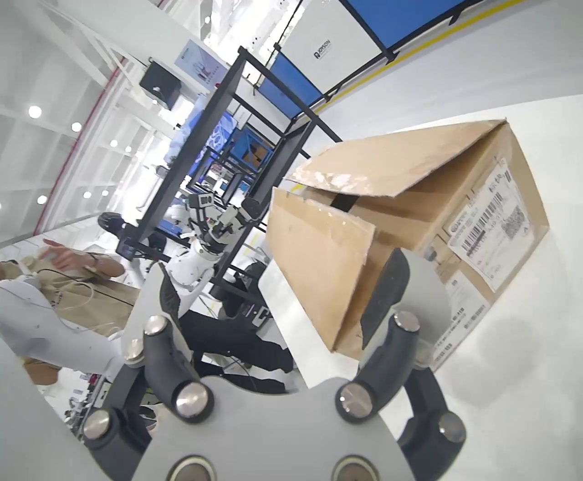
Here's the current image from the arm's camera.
nearer the camera? the spot at column 467, row 105 or the shipping label at pixel column 491, row 223
[A] the shipping label at pixel column 491, row 223
[B] the spot at column 467, row 105
[A] the shipping label at pixel column 491, row 223
camera-to-spot at column 427, row 114 minus camera-to-spot at column 491, row 168?
[A] 212.2 cm
[B] 125.2 cm
[B] 125.2 cm
i need the depth for the spot at column 479, row 137
[A] 23.9 cm
[B] 16.4 cm
[C] 34.6 cm
[B] 16.4 cm
